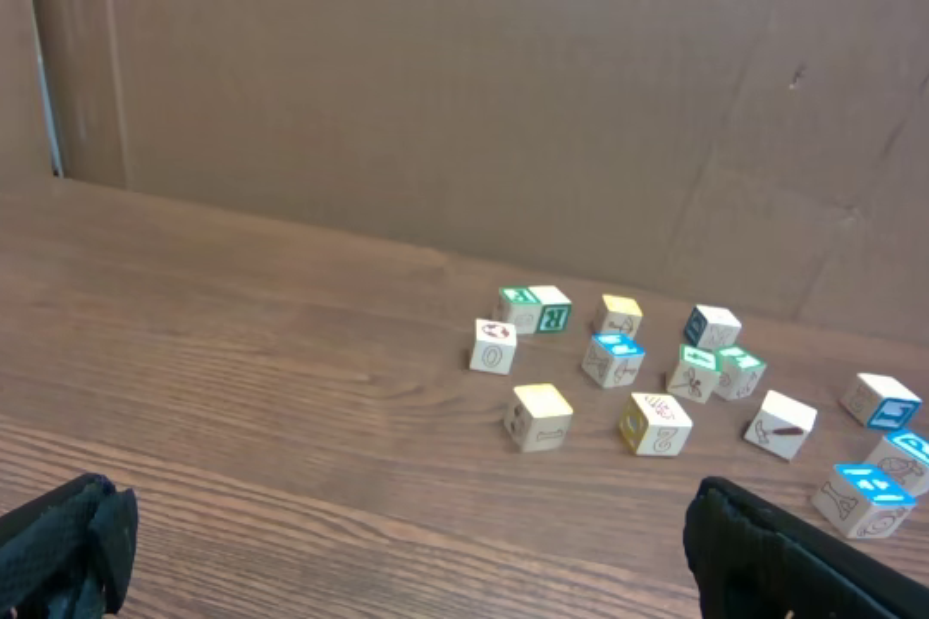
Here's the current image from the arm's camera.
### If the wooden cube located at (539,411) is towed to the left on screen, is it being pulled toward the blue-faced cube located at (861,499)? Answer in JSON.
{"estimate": "no"}

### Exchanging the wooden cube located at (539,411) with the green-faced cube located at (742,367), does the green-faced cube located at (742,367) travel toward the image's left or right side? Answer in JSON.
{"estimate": "left"}

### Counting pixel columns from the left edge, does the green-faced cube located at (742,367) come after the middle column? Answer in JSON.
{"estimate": "yes"}

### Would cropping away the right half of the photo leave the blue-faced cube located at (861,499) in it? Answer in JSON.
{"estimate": "no"}

